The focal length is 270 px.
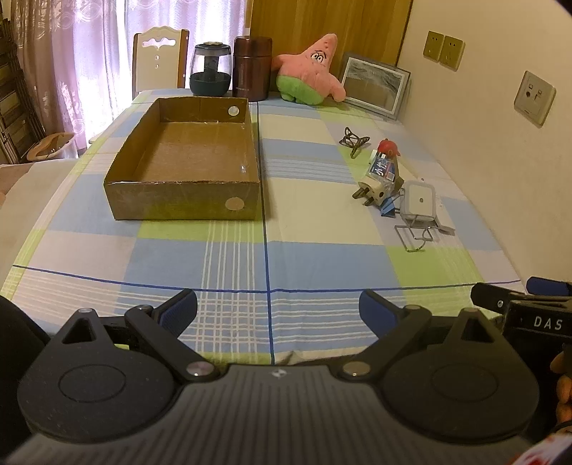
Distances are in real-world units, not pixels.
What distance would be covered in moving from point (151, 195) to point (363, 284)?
0.961 feet

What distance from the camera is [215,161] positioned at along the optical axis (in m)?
0.465

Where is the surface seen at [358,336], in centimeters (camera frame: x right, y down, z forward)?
(8.7, 12.0, 26.6)

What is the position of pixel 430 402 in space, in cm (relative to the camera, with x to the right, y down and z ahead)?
(3.4, 3.9, 4.2)

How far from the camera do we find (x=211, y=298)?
281 mm

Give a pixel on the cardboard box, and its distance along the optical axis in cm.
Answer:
[186,168], 44.1 cm

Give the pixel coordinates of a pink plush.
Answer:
[310,71]

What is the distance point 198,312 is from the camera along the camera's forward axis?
26.8cm

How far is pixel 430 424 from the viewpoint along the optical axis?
0.120 feet

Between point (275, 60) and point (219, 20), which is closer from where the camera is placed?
point (275, 60)

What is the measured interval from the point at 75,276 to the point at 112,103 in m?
1.705

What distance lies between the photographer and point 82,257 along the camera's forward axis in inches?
11.21

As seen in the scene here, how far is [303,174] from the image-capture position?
1.551 ft

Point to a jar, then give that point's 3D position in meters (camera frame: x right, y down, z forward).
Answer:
(208, 70), at (-0.202, -0.454, 0.660)

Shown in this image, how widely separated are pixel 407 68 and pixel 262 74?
475mm

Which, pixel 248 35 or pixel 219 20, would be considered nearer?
pixel 248 35

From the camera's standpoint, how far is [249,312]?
276 millimetres

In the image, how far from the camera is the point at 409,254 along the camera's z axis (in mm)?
360

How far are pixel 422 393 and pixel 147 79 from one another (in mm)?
1660

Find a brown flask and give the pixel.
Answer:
(252, 67)

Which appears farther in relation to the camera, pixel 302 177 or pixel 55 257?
pixel 302 177
